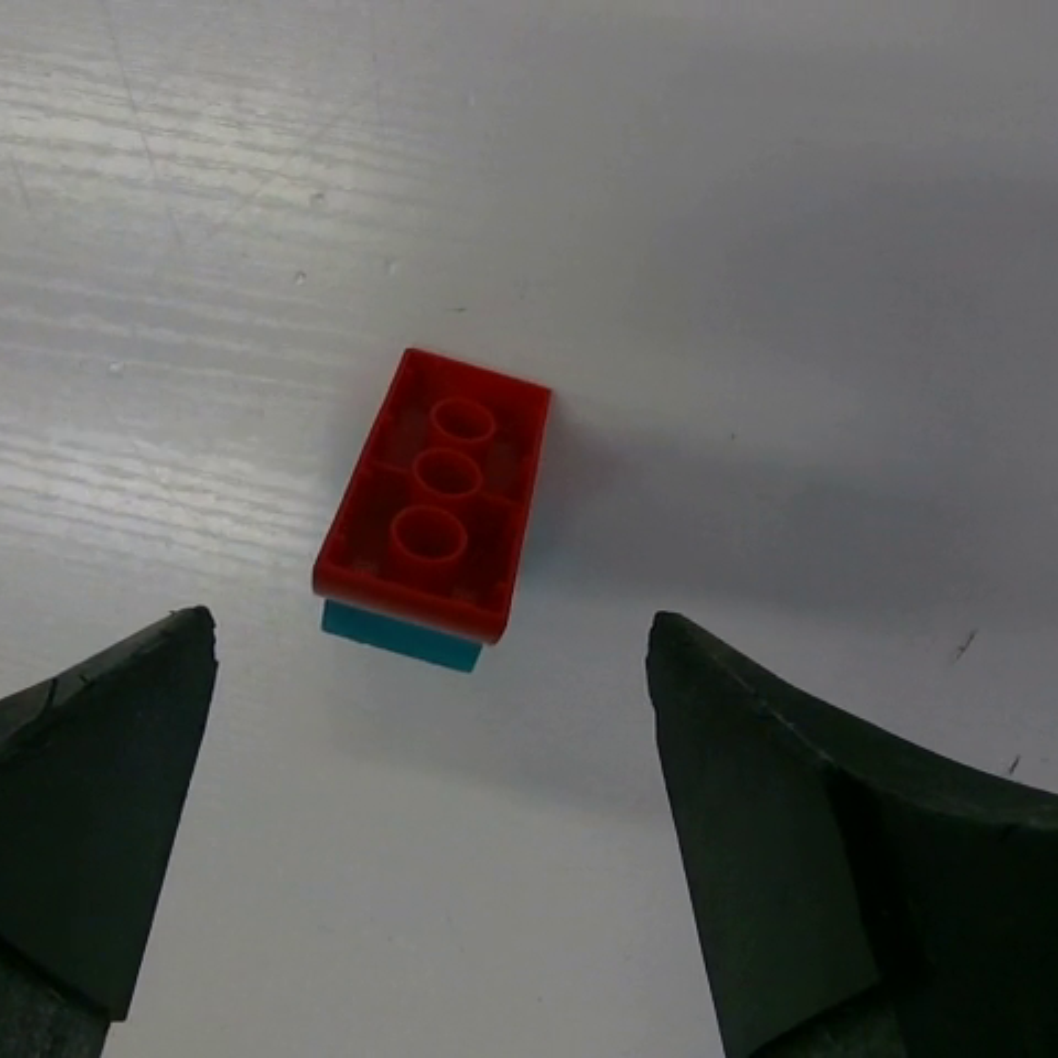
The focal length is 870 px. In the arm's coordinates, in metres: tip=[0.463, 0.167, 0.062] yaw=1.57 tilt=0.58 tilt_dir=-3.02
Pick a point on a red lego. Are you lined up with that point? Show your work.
Red lego: at (437, 490)
Going straight down, the gripper lands at: (426, 631)
Error right in the picture ≈ 0.001 m
Error up in the picture ≈ 0.023 m
Picture right, in the arm's axes = (cos(yaw), sin(yaw)) = (cos(1.57), sin(1.57)) = (0.001, 1.000)
Picture up, in the arm's axes = (-sin(yaw), cos(yaw)) = (-1.000, 0.001)
Move = error right * picture right + error up * picture up = 0.001 * (0.001, 1.000) + 0.023 * (-1.000, 0.001) = (-0.023, 0.001) m
New position = tip + move = (0.463, 0.167) + (-0.023, 0.001) = (0.440, 0.168) m
Length of the move = sqrt((-0.023)^2 + 0.001^2) = 0.023 m
Lined up (within 0.02 m)? 0.023 >= 0.02, so no
